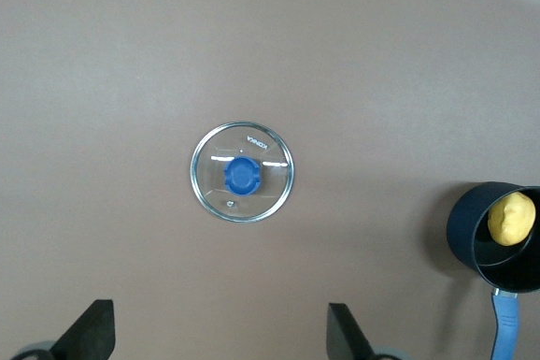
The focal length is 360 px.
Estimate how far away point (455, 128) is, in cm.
60.5
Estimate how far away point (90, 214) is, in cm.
62.8
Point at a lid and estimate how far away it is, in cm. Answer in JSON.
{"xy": [264, 188], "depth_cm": 62.0}
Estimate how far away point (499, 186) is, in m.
0.583
